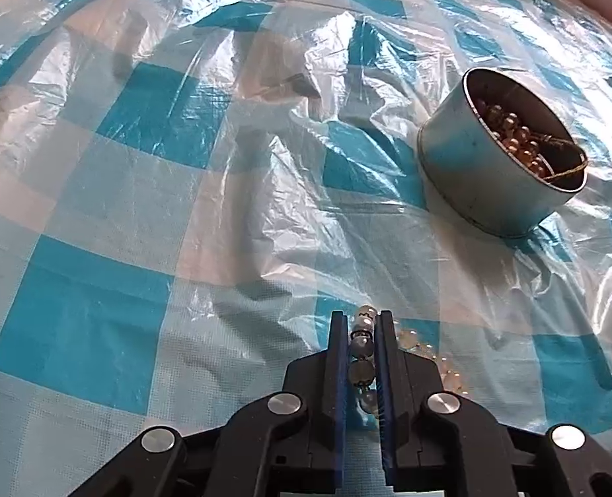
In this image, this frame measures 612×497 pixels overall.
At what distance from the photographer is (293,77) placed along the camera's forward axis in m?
0.22

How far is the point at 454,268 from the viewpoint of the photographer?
180mm

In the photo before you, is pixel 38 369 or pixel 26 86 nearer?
pixel 38 369

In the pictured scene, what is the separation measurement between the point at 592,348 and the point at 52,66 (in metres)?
0.31

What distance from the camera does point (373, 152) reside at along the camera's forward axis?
20.7 cm

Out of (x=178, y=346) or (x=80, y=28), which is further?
(x=80, y=28)

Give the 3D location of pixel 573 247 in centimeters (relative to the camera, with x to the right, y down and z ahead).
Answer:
(17.4, 0.2, 22.6)

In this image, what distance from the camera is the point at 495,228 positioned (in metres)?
0.21

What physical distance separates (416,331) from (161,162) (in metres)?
0.13

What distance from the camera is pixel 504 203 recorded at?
0.648 feet

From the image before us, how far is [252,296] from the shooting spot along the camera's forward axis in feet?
0.47

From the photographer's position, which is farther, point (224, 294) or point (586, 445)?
point (224, 294)

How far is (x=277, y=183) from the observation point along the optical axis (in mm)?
177

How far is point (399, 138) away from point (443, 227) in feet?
0.20

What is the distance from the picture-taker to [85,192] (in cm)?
15.0

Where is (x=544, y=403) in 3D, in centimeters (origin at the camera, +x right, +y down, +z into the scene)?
(10.6, 7.3, 15.4)

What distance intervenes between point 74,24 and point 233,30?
0.333 ft

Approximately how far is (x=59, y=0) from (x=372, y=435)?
284 millimetres

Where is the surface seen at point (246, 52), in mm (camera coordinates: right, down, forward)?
(-38, -116, 222)

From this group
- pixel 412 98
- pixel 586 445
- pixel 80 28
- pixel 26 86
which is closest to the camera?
pixel 586 445

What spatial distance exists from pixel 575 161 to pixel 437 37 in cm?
17.2

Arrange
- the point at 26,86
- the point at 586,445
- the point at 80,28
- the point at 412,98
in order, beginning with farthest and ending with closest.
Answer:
the point at 412,98 > the point at 80,28 > the point at 26,86 > the point at 586,445

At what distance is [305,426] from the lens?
0.07 meters
